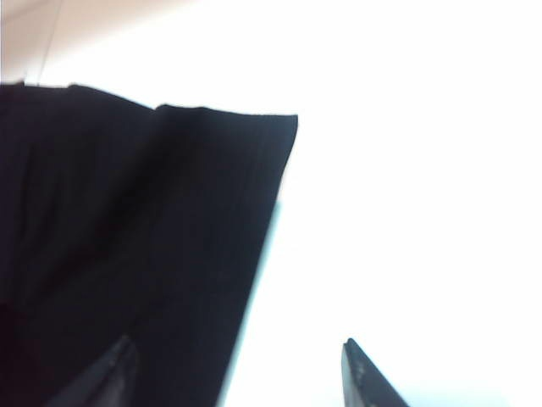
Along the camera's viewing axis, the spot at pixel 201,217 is 176 mm out.
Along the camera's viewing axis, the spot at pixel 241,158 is 178 mm out.
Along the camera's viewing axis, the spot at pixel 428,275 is 130 mm out.
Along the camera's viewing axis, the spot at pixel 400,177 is 145 mm out.
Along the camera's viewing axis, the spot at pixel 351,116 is 163 mm out.
